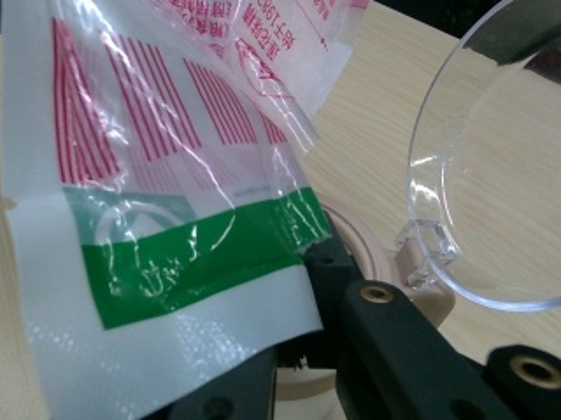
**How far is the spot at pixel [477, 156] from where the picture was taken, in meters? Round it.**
0.13 meters

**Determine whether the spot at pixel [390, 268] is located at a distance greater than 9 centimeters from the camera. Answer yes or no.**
yes

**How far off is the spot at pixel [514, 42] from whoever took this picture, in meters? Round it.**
0.11 meters

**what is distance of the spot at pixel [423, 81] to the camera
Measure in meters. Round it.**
0.42 meters

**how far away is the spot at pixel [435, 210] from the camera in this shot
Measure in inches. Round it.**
5 inches

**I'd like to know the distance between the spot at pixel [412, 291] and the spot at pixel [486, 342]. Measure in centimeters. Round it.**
12 centimeters

